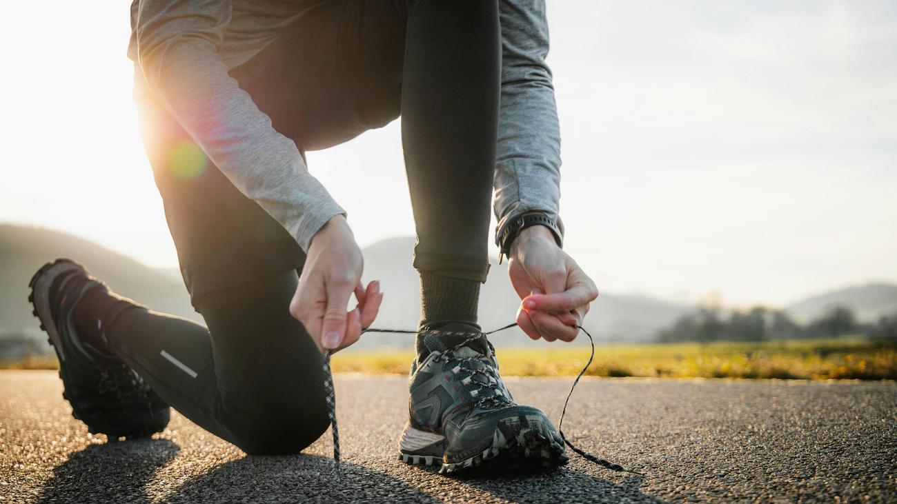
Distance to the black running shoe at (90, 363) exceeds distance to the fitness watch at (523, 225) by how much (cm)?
About 26.8 centimetres.

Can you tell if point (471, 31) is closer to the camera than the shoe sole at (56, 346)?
Yes.

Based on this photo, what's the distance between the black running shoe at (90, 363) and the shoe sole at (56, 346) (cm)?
About 7.5 centimetres.

